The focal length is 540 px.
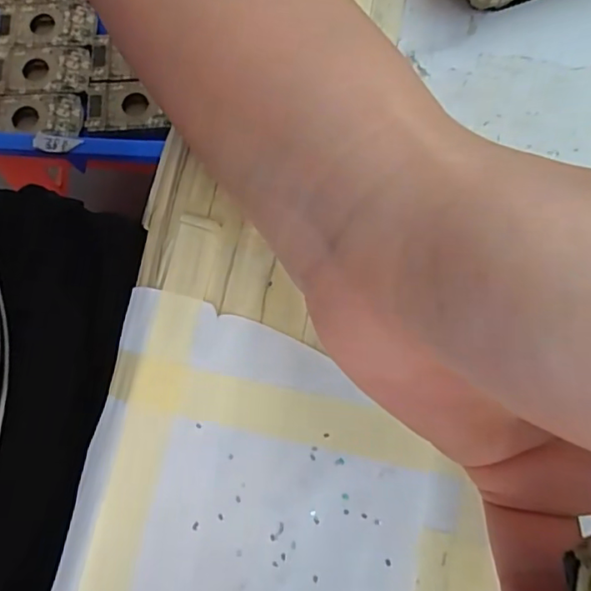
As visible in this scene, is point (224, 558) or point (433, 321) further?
point (224, 558)

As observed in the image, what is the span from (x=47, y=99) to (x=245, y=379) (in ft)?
1.418

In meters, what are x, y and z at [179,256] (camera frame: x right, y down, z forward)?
(-0.040, -0.014, 0.180)

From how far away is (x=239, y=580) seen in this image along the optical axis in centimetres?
17.0

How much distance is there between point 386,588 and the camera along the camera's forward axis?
17.0cm

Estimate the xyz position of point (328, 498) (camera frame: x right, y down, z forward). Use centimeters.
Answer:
(0.9, 5.9, 17.3)

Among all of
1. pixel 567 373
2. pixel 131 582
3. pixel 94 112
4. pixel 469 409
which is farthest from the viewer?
pixel 94 112

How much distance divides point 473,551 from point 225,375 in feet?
0.288

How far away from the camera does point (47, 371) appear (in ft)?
0.989

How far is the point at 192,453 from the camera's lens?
0.173 metres

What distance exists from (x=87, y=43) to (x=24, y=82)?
7.1 centimetres

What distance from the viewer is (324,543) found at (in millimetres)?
172

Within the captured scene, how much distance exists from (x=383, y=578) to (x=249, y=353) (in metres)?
0.075

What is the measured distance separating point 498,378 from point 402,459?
95 mm

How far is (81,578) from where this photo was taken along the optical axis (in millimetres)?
168

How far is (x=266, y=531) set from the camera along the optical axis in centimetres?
17.1

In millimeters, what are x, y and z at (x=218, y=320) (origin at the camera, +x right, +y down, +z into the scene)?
(-25, 7, 176)

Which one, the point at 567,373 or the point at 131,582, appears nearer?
the point at 567,373

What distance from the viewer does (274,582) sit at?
17.0 cm

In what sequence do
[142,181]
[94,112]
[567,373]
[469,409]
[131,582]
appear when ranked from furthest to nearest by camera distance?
[142,181], [94,112], [131,582], [469,409], [567,373]

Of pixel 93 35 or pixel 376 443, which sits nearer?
pixel 376 443

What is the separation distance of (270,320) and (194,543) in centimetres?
6.9

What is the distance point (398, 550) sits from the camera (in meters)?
0.172
